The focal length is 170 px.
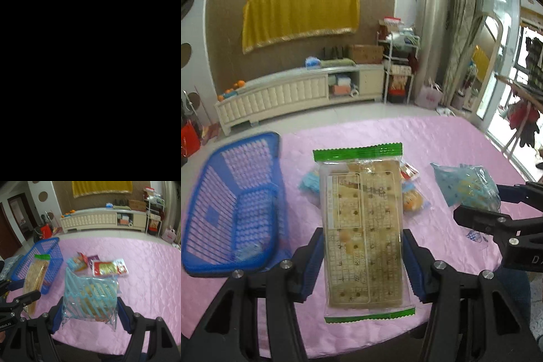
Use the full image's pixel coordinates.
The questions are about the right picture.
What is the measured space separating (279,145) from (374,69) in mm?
1608

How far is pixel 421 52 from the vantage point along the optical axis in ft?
4.577

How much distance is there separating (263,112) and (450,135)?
5.169 ft

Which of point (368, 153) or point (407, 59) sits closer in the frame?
point (368, 153)

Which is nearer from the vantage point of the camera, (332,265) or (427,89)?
(332,265)

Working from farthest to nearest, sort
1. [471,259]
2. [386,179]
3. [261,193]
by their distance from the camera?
1. [261,193]
2. [471,259]
3. [386,179]

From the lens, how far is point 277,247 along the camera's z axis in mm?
157

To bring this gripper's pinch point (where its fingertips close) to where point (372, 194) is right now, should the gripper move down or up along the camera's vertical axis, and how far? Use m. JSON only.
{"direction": "up", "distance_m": 0.030}

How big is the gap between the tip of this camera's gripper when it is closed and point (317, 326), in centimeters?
20.6

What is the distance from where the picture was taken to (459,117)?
27.18 inches

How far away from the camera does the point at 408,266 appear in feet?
0.285

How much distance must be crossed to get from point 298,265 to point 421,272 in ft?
0.195

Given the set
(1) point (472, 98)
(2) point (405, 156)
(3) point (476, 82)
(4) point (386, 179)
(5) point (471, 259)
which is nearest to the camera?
(4) point (386, 179)

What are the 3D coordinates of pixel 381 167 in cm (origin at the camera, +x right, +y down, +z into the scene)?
(1.4, -1.0, 12.1)

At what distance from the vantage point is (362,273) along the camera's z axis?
9.7 centimetres

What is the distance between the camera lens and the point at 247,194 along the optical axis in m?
0.346

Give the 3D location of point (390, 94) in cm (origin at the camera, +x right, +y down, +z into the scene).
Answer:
(30.5, -93.8, 167.4)

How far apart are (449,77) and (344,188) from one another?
86.65 inches

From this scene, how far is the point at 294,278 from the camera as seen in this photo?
0.215 ft

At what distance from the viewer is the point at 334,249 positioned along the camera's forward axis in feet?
0.330

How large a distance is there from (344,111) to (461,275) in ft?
5.451

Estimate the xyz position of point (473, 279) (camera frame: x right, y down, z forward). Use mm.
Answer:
(54, 47, 59)

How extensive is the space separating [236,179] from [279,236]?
26.6 centimetres

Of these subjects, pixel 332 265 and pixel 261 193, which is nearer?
pixel 332 265

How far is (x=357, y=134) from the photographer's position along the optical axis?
520 mm

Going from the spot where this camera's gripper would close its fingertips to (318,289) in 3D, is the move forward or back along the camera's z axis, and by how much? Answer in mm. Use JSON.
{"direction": "forward", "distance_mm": 101}

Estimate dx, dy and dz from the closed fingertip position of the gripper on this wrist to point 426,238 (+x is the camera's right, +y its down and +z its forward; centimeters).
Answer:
(12.4, 7.1, 16.9)
